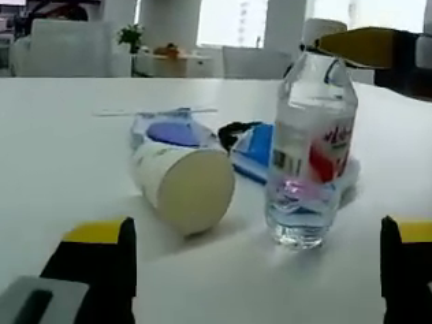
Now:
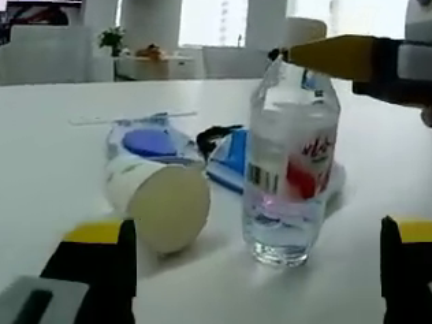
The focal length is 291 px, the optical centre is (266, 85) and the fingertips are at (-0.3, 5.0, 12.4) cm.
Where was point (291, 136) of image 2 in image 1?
[314, 123]
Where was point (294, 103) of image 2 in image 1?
[317, 96]
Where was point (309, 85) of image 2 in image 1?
[331, 80]
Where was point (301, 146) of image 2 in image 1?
[323, 133]
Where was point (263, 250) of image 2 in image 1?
[283, 232]
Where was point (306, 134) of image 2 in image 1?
[327, 123]
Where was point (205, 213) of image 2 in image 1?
[229, 198]
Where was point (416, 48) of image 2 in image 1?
out of view
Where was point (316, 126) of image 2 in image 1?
[336, 116]
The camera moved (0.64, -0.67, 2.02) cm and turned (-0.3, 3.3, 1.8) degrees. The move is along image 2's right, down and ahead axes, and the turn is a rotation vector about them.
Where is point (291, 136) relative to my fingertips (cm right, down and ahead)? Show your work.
Match in image 1: (314, 123)
Lens distortion: small
Without the rotation = (314, 123) rotated by (0.3, -3.3, -1.8) degrees = (298, 120)
Disparity in y = 120 - 136 = -16 px
Pixels from centre = 120 - 85 = 35 px
Depth = (focal length · move down - pixels from centre · move ahead) / disparity = (291 · (-0.67) - 35 · 2.02) / (-16) = (-194.97 - 70.7) / (-16) = -265.67 / (-16) = 16.6 cm
Right of the camera = (x - centre x) · depth / focal length = (291 - 266) · 16.6 / 291 = 1.4 cm
Down from the camera = (y - centre y) · depth / focal length = (136 - 85) · 16.6 / 291 = 2.9 cm
From the fingertips = (right, down, depth) - fingertips = (1.4, 2.9, 16.6) - (-0.3, 5.0, 12.4) = (1.7, -2.1, 4.2) cm
Between the fingers? no
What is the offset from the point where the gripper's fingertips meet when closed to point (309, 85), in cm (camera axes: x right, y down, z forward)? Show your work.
Match in image 1: (331, 80)
Lens distortion: small
Without the rotation = (331, 80) rotated by (0.3, -3.3, -1.8) degrees = (313, 77)
Disparity in y = 77 - 85 = -8 px, too small to triangulate
Depth ≈ 18.2 cm
Right of the camera = (x - centre x) · depth / focal length = (309 - 266) · 18.2 / 291 = 2.7 cm
Down from the camera = (y - centre y) · depth / focal length = (85 - 85) · 18.2 / 291 = 0.0 cm
From the fingertips = (right, down, depth) - fingertips = (2.7, 0.0, 18.2) - (-0.3, 5.0, 12.4) = (3.0, -5.0, 5.8) cm
Between the fingers? no
